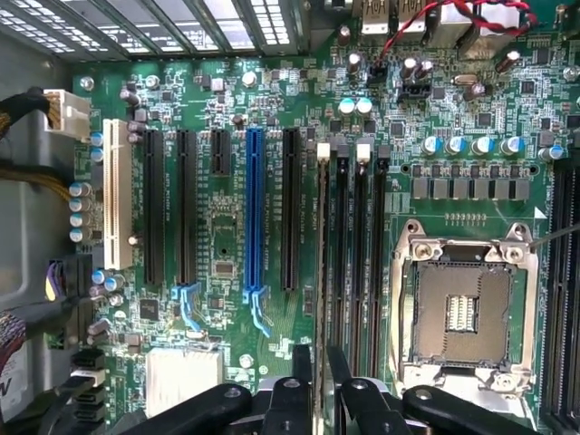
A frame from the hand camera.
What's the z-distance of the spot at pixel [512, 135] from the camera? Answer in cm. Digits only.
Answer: 19.0
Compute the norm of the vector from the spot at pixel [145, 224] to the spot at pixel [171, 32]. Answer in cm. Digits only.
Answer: 10.4
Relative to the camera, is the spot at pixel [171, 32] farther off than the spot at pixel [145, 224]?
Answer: Nope.
